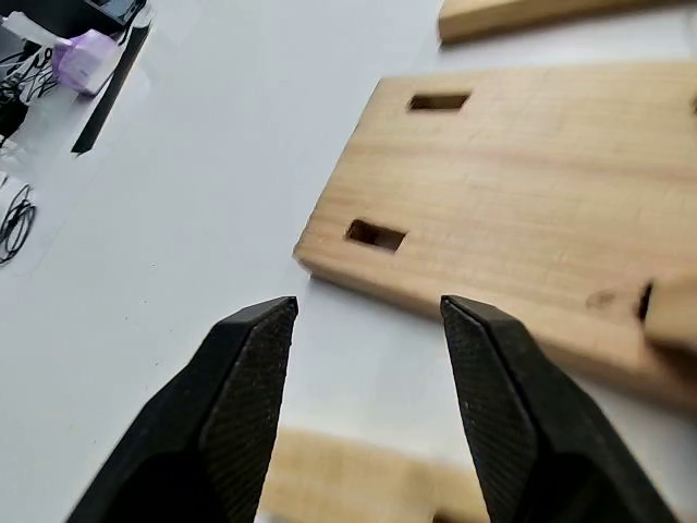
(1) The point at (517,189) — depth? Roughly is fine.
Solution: around 16 cm
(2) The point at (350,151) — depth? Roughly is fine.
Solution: around 22 cm
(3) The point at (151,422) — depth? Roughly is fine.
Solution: around 5 cm
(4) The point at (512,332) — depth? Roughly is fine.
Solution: around 7 cm
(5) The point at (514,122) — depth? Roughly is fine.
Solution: around 18 cm
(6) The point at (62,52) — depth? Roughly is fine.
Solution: around 55 cm
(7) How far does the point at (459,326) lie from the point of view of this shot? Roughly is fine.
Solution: around 9 cm
